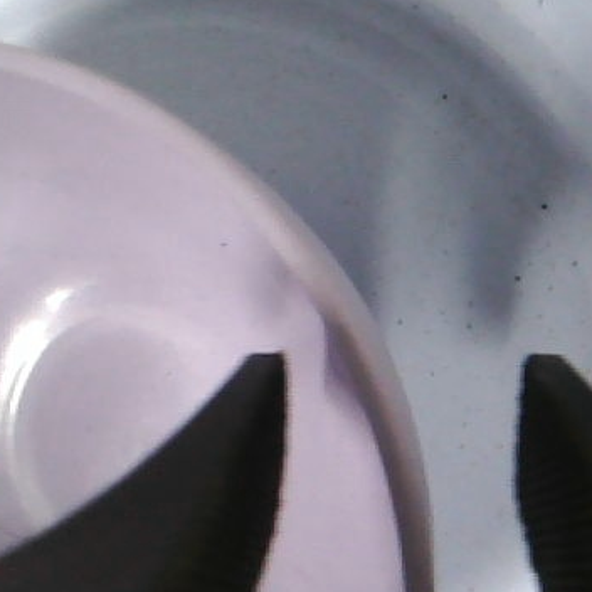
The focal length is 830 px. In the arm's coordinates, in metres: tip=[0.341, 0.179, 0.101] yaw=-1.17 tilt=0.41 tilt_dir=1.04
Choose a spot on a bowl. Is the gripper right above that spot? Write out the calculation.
Bowl: pixel (79, 266)
Spot straight below the gripper: (439, 375)
Gap right in the picture: about -0.067 m
Gap up in the picture: about 0.015 m
Picture right, in the arm's axes = (cos(yaw), sin(yaw)) = (cos(-1.17), sin(-1.17)) = (0.390, -0.921)
Picture up, in the arm's axes = (-sin(yaw), cos(yaw)) = (0.921, 0.390)
Move = gap right * picture right + gap up * picture up = -0.067 * (0.390, -0.921) + 0.015 * (0.921, 0.390) = (-0.012, 0.068) m
New position = tip + move = (0.341, 0.179) + (-0.012, 0.068) = (0.329, 0.247) m
Length of the move = sqrt((-0.012)^2 + 0.068^2) = 0.069 m
Lined up (within 0.02 m)? 0.069 >= 0.02, so no
